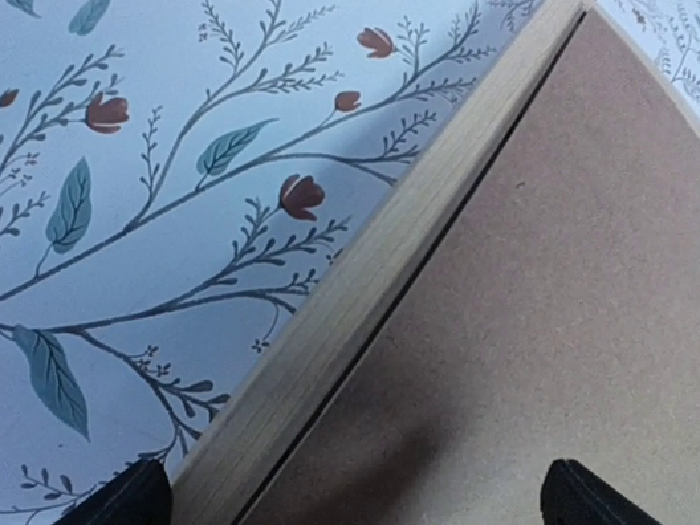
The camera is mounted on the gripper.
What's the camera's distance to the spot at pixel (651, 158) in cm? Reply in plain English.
Depth: 16.6 centimetres.

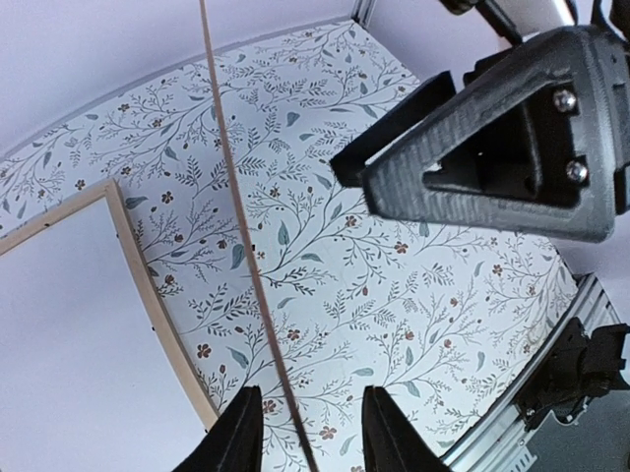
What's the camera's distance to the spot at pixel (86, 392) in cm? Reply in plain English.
Depth: 30.2 centimetres.

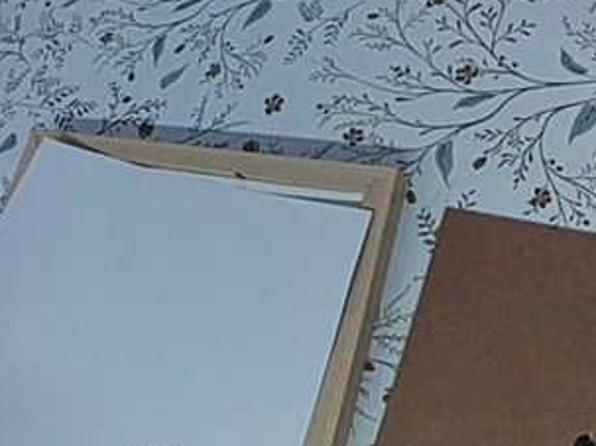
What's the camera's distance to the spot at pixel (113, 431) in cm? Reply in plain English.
Depth: 44.4 centimetres.

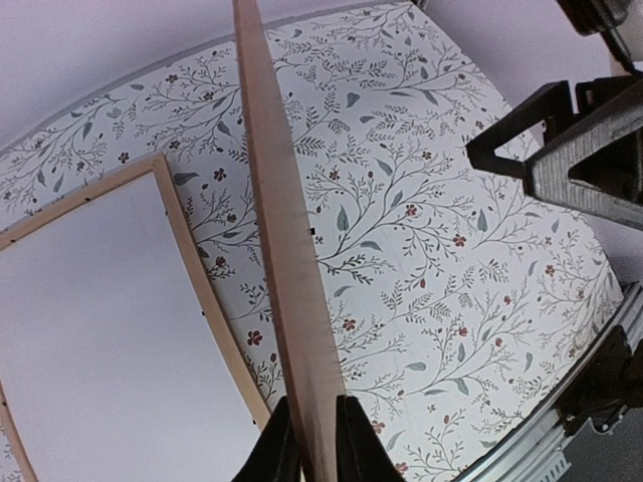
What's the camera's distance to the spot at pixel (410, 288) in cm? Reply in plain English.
Depth: 39.1 centimetres.

